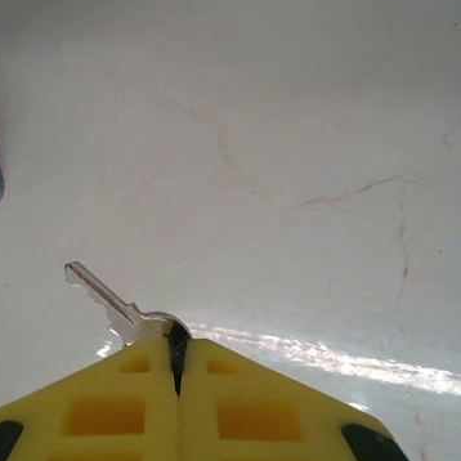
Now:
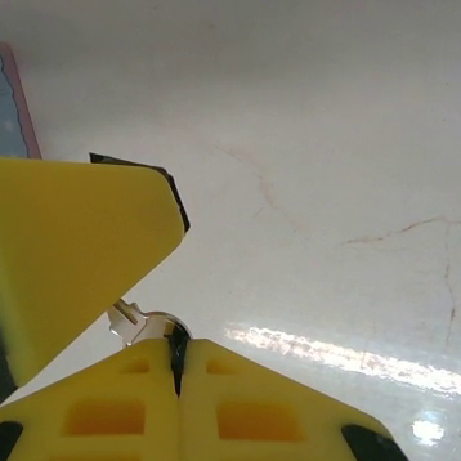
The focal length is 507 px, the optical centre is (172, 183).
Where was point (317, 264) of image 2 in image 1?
[275, 226]
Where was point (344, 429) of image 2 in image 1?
on the gripper
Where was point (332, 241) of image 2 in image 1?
[291, 202]
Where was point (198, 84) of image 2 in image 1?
[159, 41]
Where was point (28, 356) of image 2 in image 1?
moved
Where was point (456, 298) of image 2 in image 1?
[409, 256]
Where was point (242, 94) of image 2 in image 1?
[204, 52]
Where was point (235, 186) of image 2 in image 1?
[193, 147]
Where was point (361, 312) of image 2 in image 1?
[317, 273]
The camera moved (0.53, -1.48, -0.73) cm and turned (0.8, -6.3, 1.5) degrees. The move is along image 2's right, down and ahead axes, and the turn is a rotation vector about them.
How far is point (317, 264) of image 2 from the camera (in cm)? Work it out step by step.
Same point in image 1: (275, 226)
Lens distortion: small
Without the rotation = (275, 226) rotated by (-0.8, 6.3, -1.5) degrees = (336, 231)
Disparity in y = 231 − 264 = -33 px
Pixels from centre = 231 − 183 = 48 px
Depth = (focal length × move down − pixels from centre × move ahead) ÷ disparity = (507 × (-1.48) − 48 × (-0.73)) ÷ (-33) = (-750.36 − (-35.04)) ÷ (-33) = -715.32 ÷ (-33) = 21.7 cm
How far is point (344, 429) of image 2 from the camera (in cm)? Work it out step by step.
Same point in image 1: it moves with the camera, so can't triangulate
Depth by eye ≈ 6.2 cm
